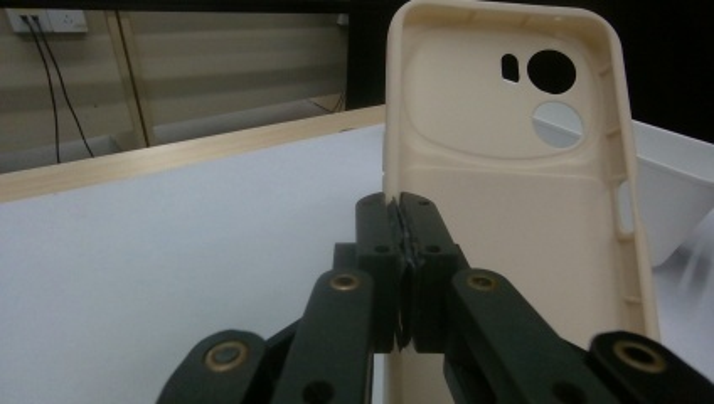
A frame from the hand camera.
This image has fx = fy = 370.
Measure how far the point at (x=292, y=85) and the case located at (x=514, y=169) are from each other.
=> 171.9 centimetres
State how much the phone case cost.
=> Can't tell from the photo.
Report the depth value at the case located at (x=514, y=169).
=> 11.5 centimetres
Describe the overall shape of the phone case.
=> It is a tall rectangle with rounded corners.
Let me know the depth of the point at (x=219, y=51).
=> 141.4 centimetres
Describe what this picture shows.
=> A dark robotic gripper with its jaws closed is in front of an upright beige phone case on a white surface, with a white container behind it and a wall socket with cables in the background.
